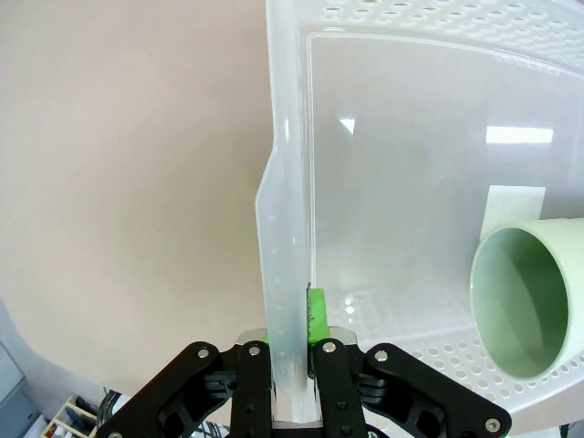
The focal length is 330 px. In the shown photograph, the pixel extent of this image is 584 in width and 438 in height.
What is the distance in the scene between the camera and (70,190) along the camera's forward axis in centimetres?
26.8

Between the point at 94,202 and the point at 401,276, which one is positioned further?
the point at 94,202

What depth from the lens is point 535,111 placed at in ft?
0.538

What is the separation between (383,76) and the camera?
171 millimetres

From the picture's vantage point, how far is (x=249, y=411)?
0.081 meters

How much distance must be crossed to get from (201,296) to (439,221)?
20.6cm

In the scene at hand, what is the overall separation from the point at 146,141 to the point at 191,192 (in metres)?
0.054

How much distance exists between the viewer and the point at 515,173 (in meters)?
0.188

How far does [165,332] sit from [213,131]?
0.217 m

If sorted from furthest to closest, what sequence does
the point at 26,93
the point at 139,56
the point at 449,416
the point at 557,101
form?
1. the point at 26,93
2. the point at 139,56
3. the point at 557,101
4. the point at 449,416

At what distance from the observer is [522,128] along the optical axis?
0.175m

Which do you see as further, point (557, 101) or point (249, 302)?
point (249, 302)

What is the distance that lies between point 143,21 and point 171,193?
0.446ft

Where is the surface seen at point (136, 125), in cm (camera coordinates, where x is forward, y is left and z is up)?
(22.8, 12.0, 7.5)

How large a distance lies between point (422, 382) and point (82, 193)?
12.05 inches

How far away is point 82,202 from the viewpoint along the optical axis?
271mm

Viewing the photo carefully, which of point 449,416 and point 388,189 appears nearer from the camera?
point 449,416

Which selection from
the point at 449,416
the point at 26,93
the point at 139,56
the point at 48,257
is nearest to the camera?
the point at 449,416

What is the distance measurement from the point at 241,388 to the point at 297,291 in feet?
0.122

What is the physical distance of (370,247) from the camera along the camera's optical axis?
0.218 metres

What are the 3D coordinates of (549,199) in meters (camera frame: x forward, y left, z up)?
(0.190, -0.189, 0.018)

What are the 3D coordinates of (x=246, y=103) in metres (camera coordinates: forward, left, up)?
(0.207, 0.030, 0.079)

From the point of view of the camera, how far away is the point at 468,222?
0.208m
